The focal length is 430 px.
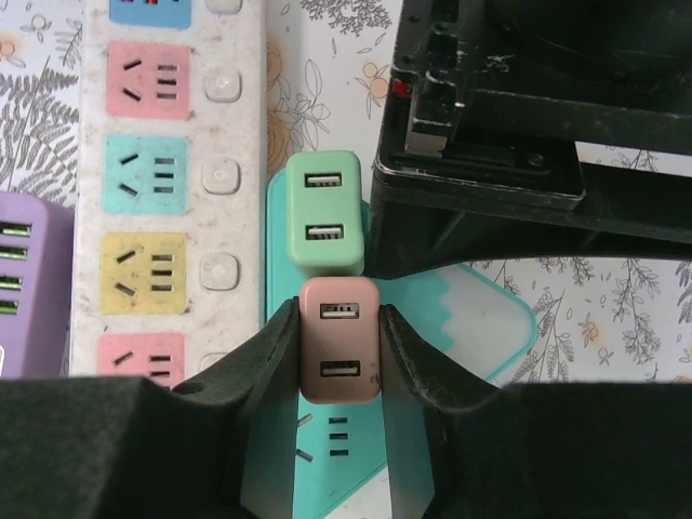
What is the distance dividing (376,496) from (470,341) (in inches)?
3.91

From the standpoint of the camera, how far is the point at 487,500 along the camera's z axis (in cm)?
4.1

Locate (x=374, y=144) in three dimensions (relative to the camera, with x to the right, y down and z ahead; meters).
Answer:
(0.014, -0.061, 0.230)

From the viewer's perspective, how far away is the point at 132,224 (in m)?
0.177

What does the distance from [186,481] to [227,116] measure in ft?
0.558

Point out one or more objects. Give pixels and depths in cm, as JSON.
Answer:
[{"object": "green plug", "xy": [324, 211], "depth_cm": 13.7}, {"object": "pink plug", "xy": [338, 342], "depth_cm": 13.3}]

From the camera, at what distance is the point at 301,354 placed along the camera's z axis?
115 mm

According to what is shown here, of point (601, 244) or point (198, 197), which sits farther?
point (198, 197)

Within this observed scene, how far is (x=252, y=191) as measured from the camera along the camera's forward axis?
18.7cm

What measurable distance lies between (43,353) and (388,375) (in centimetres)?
16.2

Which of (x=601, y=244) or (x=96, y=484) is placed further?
(x=601, y=244)

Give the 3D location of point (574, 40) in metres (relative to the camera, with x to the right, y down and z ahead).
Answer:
(0.049, -0.047, 0.092)

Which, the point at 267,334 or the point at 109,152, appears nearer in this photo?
the point at 267,334

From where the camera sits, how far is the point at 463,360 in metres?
0.182

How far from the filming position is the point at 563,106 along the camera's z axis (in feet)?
0.299

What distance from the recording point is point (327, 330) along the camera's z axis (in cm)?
13.3

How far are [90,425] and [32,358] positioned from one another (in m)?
0.180

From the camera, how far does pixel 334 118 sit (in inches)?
8.97
